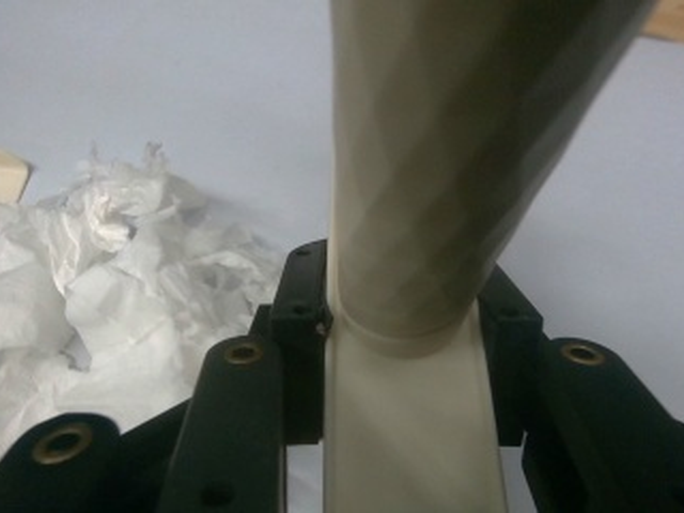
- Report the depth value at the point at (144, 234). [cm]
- Around 17.8 cm.
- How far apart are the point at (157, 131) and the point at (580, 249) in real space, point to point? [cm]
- I'd say 23.0 cm.
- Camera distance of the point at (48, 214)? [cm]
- I'd estimate 20.5 cm.
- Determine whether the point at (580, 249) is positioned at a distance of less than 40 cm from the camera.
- yes
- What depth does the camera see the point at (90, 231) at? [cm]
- I'd say 19.7 cm.
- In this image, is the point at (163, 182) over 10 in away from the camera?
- no
